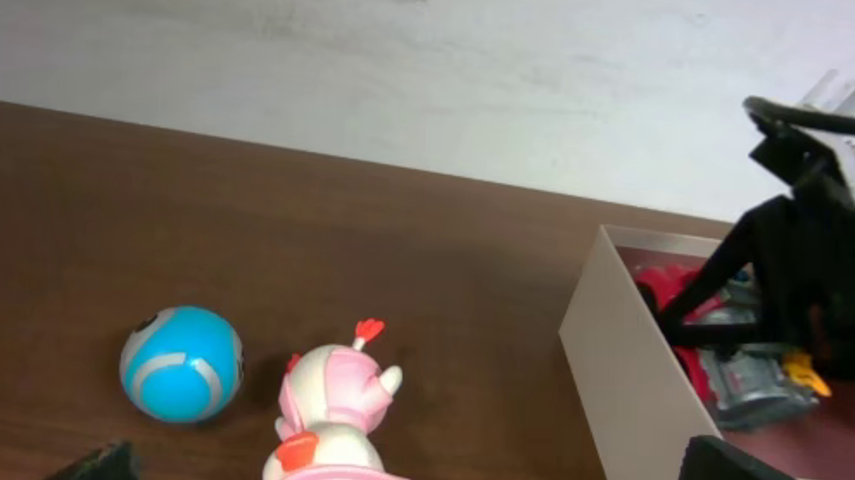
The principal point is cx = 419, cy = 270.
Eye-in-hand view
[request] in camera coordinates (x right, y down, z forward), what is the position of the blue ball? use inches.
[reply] -4.4, 1.5, 10.5
